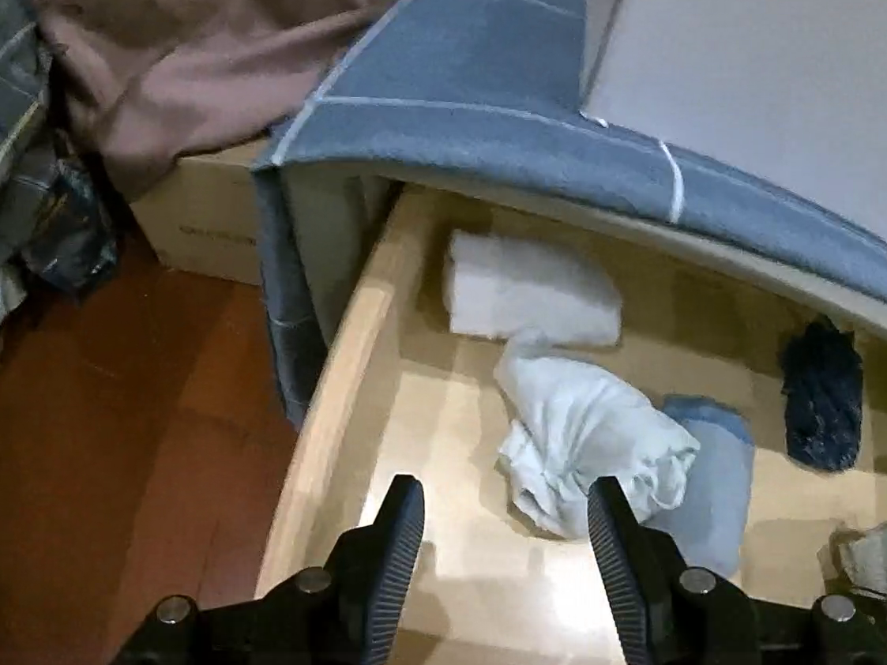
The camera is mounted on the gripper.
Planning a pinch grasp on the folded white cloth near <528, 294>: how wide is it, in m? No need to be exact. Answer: 0.05 meters
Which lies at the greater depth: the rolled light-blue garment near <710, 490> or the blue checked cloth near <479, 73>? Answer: the rolled light-blue garment
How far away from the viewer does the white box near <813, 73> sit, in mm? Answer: 122 millimeters
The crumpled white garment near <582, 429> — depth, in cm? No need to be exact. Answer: 20 centimeters
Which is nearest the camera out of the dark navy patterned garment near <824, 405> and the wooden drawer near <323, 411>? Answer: the wooden drawer
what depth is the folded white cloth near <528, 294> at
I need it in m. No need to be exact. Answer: 0.25 meters
